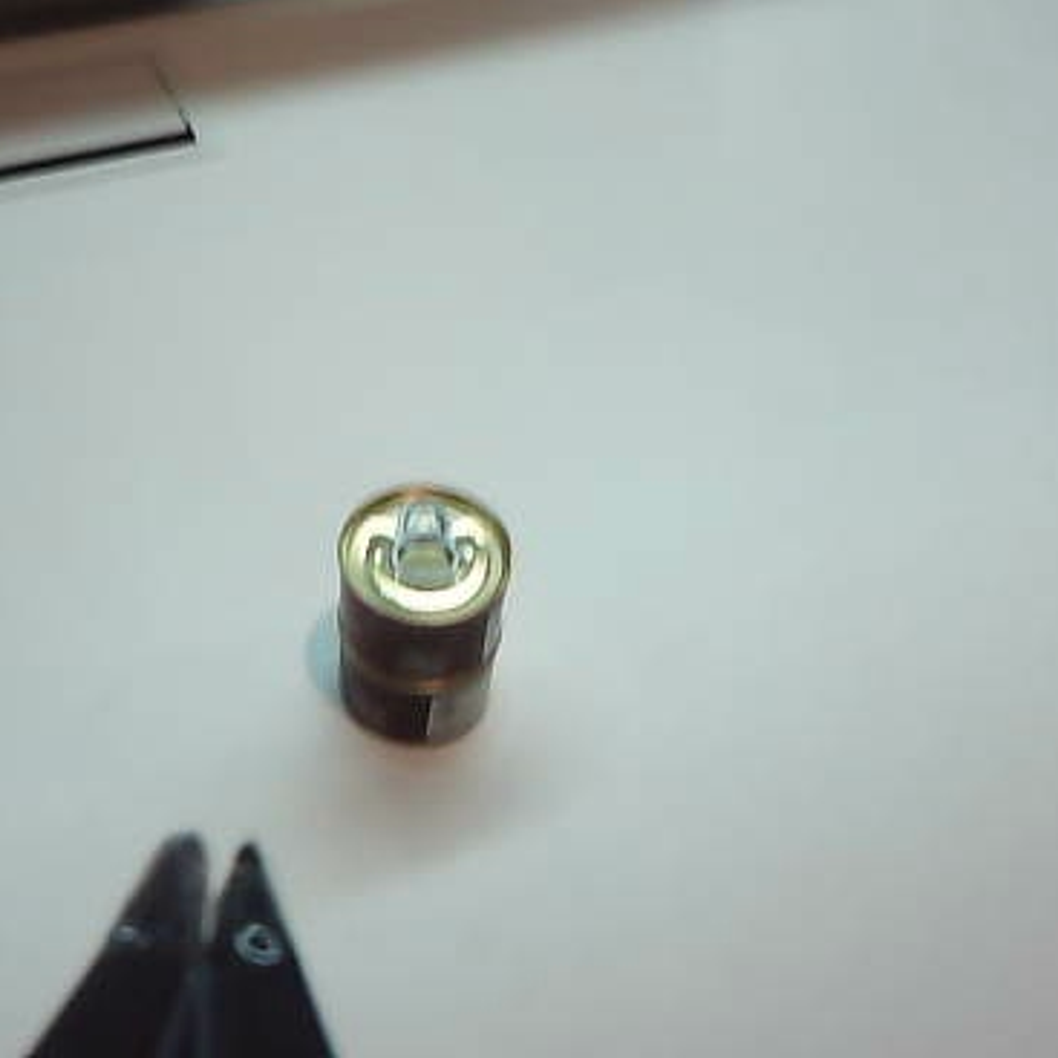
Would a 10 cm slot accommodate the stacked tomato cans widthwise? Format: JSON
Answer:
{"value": true}
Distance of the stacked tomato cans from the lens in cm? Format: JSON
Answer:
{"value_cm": 39}
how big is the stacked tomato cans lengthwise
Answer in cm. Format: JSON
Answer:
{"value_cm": 9}
